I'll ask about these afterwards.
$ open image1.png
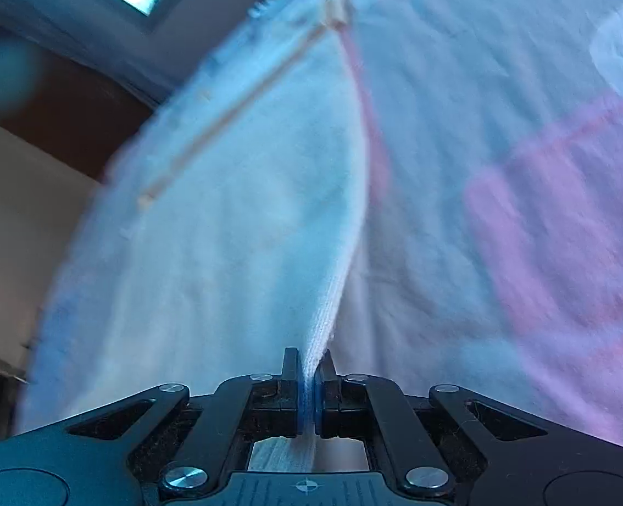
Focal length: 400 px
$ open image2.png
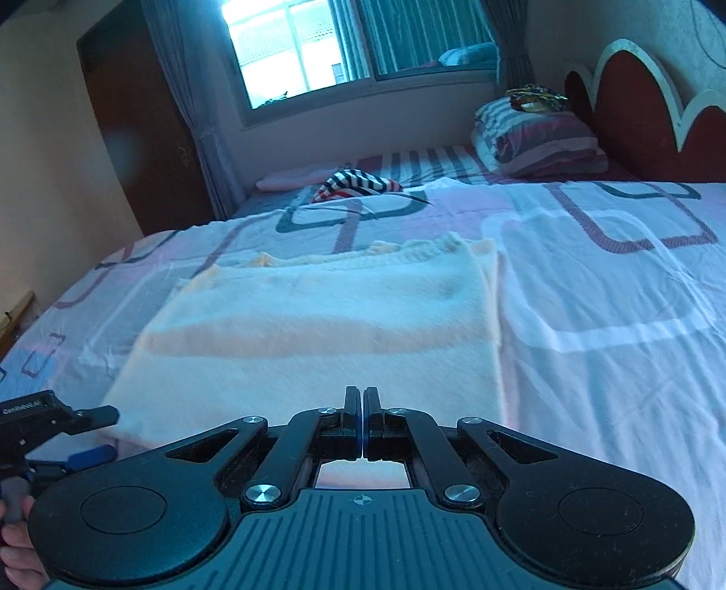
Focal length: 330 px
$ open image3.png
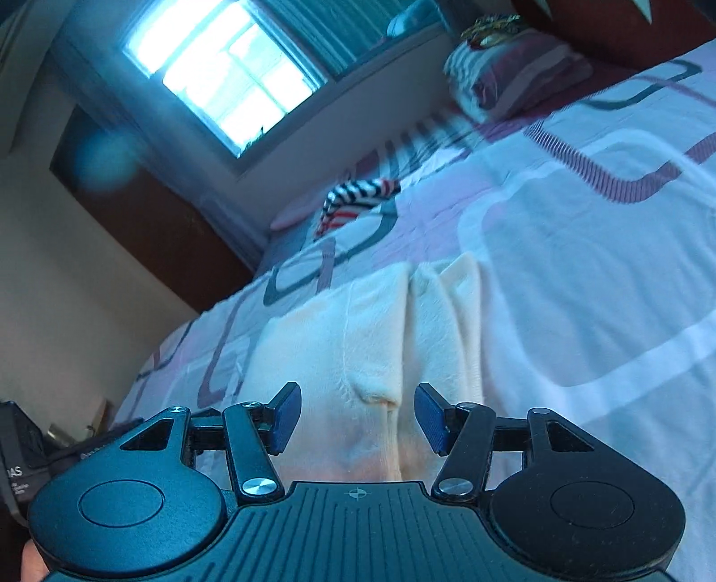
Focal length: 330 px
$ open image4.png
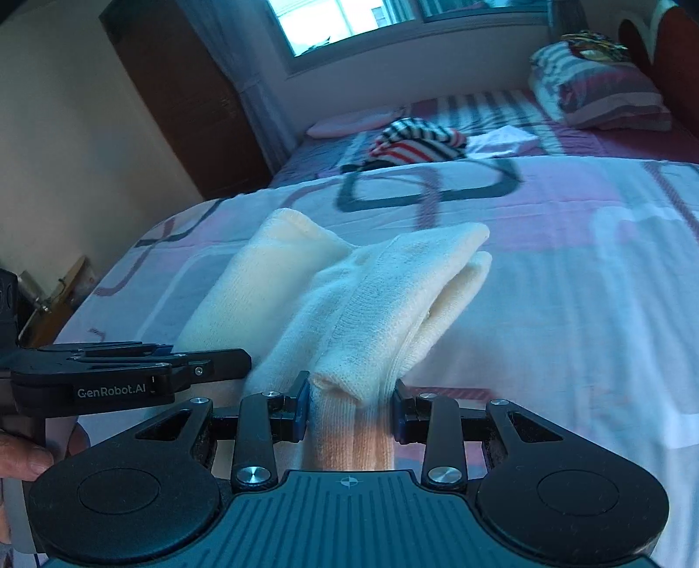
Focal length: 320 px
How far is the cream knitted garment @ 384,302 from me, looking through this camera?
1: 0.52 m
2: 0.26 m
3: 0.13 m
3
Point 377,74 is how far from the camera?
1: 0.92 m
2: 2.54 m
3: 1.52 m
3
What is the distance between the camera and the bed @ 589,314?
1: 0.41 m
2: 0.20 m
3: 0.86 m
2
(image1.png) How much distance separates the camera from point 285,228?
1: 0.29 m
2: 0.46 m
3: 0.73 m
1
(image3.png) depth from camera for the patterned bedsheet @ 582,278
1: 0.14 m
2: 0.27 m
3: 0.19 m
3
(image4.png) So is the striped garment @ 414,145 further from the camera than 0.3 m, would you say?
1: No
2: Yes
2
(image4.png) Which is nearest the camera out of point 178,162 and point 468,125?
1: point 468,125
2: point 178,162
1
